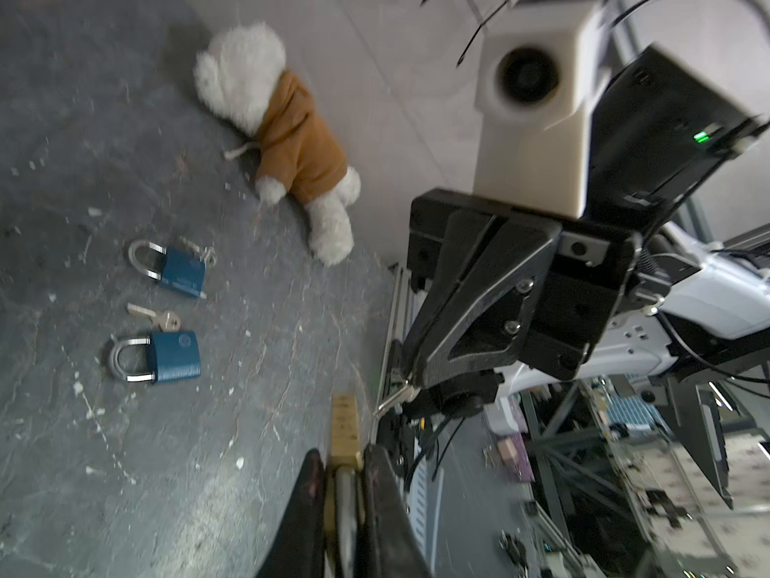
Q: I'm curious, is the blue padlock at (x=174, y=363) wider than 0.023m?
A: Yes.
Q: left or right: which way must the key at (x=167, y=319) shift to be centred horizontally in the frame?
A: right
